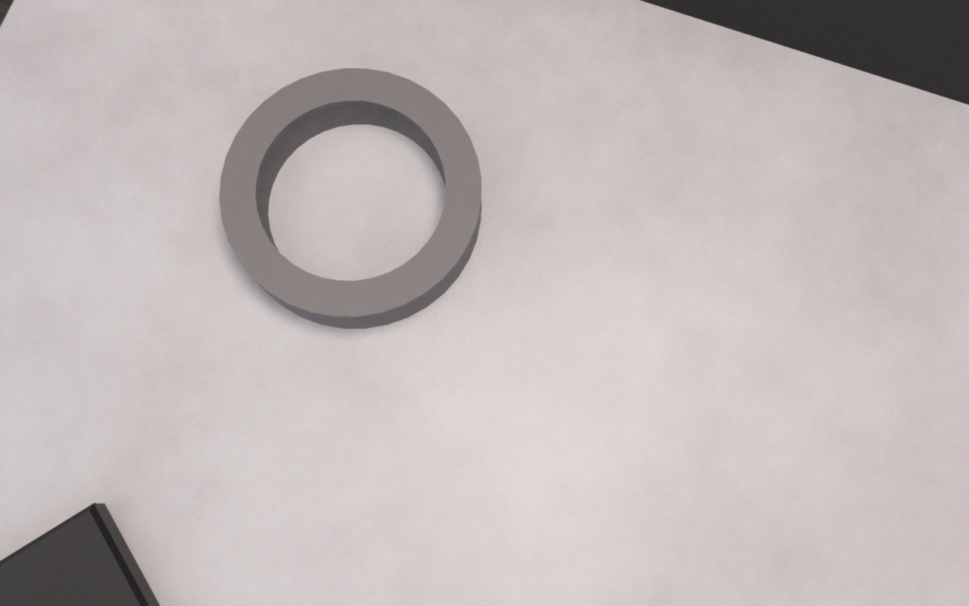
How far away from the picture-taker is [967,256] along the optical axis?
39.8cm

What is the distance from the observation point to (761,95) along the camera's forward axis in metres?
0.413

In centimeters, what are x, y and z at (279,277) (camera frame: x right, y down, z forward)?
(-8.0, -1.0, 36.8)

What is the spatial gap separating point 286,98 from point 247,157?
1.17 inches

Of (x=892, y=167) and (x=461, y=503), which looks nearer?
(x=461, y=503)

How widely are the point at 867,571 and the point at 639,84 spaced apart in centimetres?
22.1

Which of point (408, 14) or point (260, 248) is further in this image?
point (408, 14)

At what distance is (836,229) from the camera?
1.312 ft

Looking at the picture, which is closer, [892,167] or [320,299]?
[320,299]

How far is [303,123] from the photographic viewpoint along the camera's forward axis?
15.39 inches

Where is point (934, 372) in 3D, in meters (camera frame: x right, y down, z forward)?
(0.184, 0.028, 0.387)

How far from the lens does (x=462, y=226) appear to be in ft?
1.226

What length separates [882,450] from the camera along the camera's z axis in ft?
1.245

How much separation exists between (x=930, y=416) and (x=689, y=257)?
0.116m

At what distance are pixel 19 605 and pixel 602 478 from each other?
0.736ft

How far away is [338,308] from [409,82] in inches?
3.87

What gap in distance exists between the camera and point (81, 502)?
37.2 centimetres

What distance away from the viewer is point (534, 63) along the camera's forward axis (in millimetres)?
416

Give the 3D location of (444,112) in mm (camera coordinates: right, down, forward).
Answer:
(-16, -78, 384)

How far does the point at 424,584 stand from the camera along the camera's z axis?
0.366m

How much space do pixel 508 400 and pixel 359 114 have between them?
0.444ft
